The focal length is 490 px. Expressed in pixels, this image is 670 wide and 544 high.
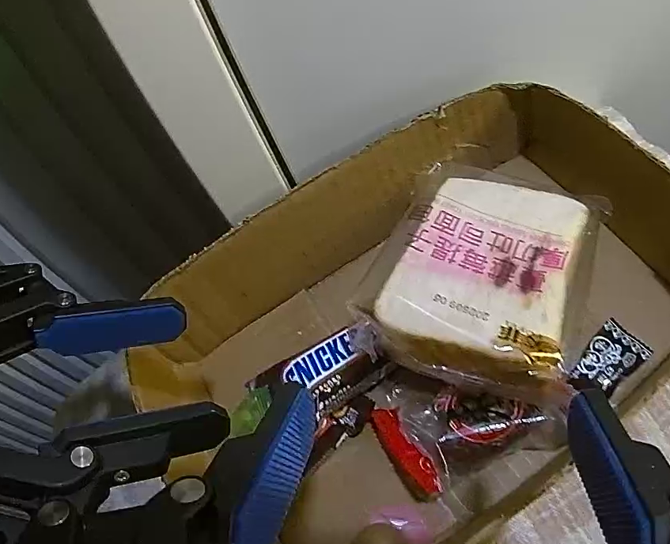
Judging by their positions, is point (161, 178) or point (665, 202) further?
point (161, 178)

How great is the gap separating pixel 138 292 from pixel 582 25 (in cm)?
45.6

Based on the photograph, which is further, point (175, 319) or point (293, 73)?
point (293, 73)

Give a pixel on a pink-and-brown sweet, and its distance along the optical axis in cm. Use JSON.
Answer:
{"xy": [386, 543], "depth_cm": 19.1}

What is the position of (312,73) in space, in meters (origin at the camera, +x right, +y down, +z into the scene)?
(-0.014, -0.095, 0.223)

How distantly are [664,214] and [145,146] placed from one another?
35.2 centimetres

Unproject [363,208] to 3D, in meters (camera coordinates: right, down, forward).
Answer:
(0.015, -0.034, 0.259)

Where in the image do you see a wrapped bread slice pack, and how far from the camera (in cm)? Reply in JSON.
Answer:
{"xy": [489, 269], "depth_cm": 19.9}

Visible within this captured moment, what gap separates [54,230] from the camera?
14.95 inches

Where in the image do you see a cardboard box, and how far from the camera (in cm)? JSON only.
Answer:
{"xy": [213, 262], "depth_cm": 23.9}

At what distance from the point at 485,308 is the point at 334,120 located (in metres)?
0.130

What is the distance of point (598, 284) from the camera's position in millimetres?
226

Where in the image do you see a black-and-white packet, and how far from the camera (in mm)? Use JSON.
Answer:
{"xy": [615, 357], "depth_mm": 195}

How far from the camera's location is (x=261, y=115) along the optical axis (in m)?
0.231

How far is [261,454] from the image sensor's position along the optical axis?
0.303 ft

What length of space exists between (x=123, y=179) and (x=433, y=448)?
316mm

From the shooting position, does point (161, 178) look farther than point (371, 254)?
Yes

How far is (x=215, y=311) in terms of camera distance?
257mm

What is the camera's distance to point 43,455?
11.0 centimetres

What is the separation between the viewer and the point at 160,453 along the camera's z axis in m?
0.125

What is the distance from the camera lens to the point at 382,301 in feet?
0.666
